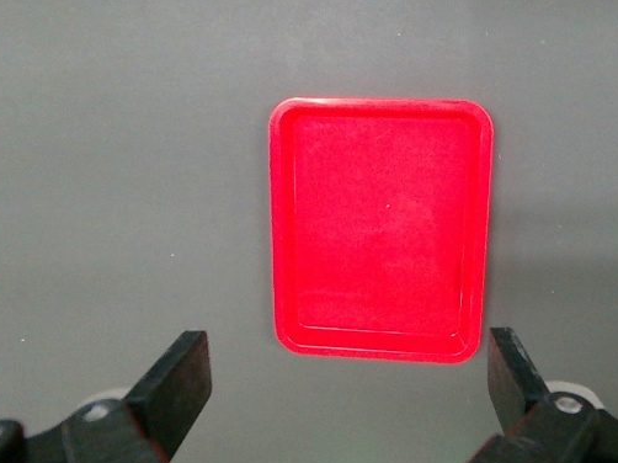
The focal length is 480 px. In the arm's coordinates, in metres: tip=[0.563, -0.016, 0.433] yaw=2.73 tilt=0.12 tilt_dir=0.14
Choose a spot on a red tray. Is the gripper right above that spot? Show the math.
Red tray: pixel (381, 181)
Where the gripper would land: (408, 177)
Error right in the picture: about -0.035 m
Error up in the picture: about -0.005 m
Picture right, in the arm's axes = (cos(yaw), sin(yaw)) = (cos(2.73), sin(2.73)) = (-0.916, 0.400)
Picture up, in the arm's axes = (-sin(yaw), cos(yaw)) = (-0.400, -0.916)
Move = error right * picture right + error up * picture up = -0.035 * (-0.916, 0.400) + (-0.005) * (-0.400, -0.916) = (0.034, -0.009) m
Goal = tip + move = (0.563, -0.016) + (0.034, -0.009) = (0.597, -0.025) m
Length of the move = sqrt(0.034^2 + (-0.009)^2) = 0.035 m
Lined up (within 0.02 m)? 0.035 >= 0.02, so no
